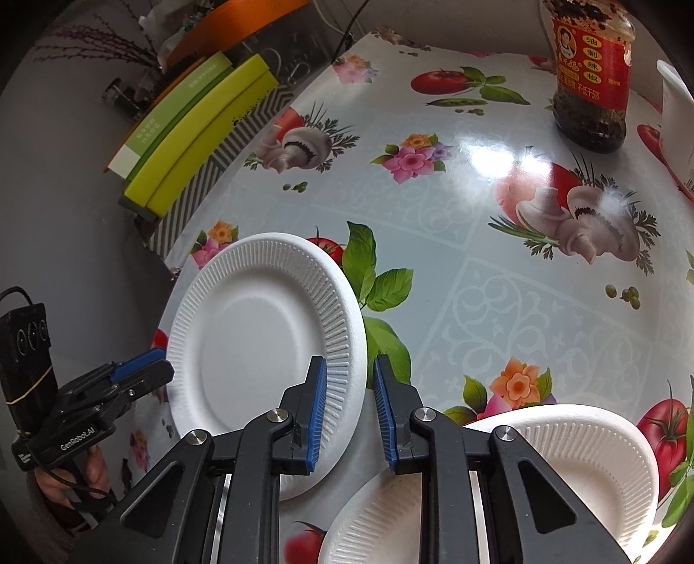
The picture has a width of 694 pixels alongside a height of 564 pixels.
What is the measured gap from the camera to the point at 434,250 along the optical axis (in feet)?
0.455

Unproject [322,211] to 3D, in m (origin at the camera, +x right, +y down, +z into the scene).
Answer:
(-0.018, -0.060, 0.188)

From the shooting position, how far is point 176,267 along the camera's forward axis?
283 mm

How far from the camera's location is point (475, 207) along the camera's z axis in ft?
0.448

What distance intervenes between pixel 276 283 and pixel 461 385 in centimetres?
12.4

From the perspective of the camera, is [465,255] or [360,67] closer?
[465,255]

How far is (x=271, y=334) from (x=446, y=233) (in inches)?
4.70

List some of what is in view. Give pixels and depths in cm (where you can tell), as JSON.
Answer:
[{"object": "table", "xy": [477, 216], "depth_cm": 13.4}, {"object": "chili sauce jar", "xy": [592, 73]}, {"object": "white container", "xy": [674, 116]}]

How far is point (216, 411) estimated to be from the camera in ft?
0.535

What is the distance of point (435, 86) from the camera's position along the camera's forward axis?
0.198 meters

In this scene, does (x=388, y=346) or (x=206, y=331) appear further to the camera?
(x=206, y=331)

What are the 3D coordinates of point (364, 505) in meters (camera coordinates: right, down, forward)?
(0.007, 0.090, 0.088)

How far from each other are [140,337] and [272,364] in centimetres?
105.6

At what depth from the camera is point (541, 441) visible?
7.2 cm

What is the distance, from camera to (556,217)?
0.365 feet

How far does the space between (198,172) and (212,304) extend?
22.3 centimetres

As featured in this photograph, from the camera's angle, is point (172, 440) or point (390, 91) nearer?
point (172, 440)

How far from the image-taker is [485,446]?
0.063 m
